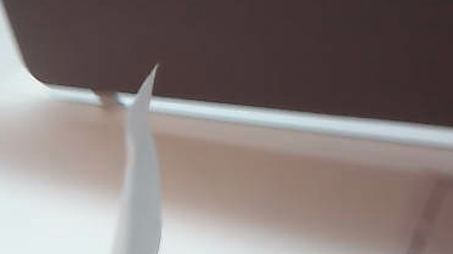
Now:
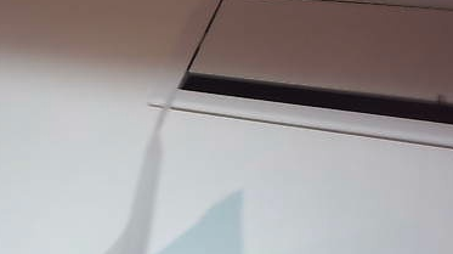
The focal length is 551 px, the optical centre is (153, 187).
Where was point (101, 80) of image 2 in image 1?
out of view
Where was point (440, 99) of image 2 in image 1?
out of view
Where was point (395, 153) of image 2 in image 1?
out of view
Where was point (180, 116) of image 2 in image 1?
out of view
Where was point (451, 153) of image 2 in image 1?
out of view
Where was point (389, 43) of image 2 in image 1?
out of view
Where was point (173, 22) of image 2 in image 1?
[390, 207]
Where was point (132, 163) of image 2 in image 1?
out of view
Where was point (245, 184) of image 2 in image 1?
out of view
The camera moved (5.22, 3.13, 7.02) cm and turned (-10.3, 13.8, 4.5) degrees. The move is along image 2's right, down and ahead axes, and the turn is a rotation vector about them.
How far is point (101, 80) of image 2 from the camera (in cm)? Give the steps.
In image 1: out of view, so can't triangulate
Depth by eye ≈ 29.2 cm
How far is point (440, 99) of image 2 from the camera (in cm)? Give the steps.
In image 1: out of view, so can't triangulate
Depth by eye ≈ 25.5 cm
